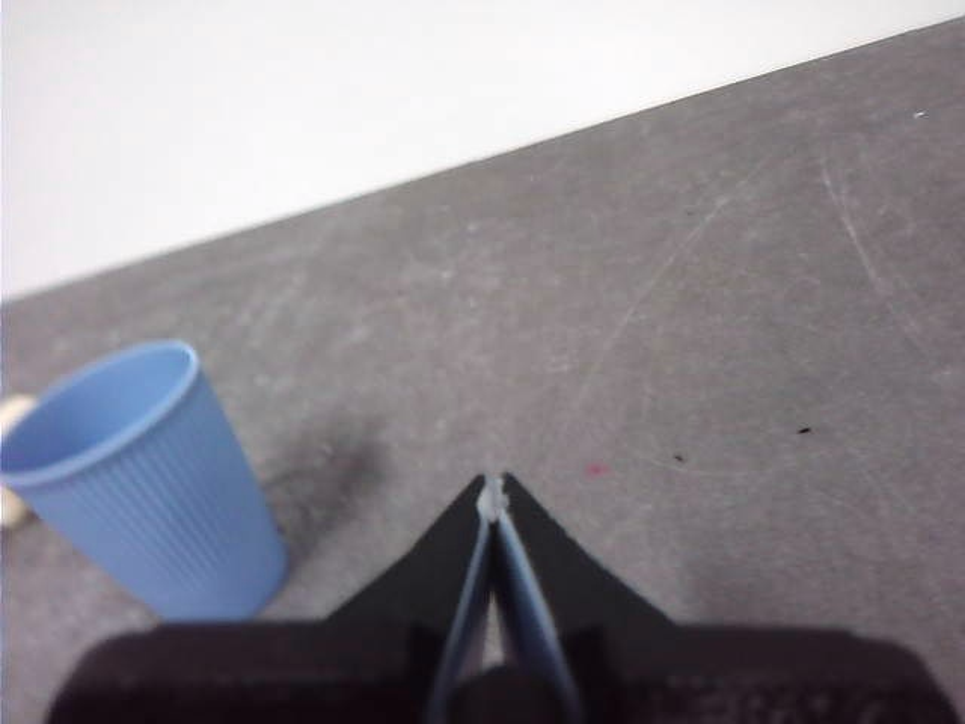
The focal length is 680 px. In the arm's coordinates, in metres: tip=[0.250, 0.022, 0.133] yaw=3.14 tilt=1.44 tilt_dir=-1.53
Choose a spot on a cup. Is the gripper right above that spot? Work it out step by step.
Cup: pixel (143, 483)
Spot straight below the gripper: below the image
Gap right in the image ≈ -0.139 m
Gap up in the image ≈ 0.089 m
Image right, in the arm's axes = (cos(yaw), sin(yaw)) = (cos(3.14), sin(3.14)) = (-1.000, 0.002)
Image up, in the arm's axes = (-sin(yaw), cos(yaw)) = (-0.002, -1.000)
Move = gap right × image right + gap up × image up = -0.139 × (-1.000, 0.002) + 0.089 × (-0.002, -1.000) = (0.139, -0.089) m
Target = tip + move = (0.250, 0.022) + (0.139, -0.089) = (0.389, -0.067) m
Length of the move = √(0.139² + (-0.089)²) = 0.165 m
Lined up (within 0.02 m)? 0.165 ≥ 0.02, so no
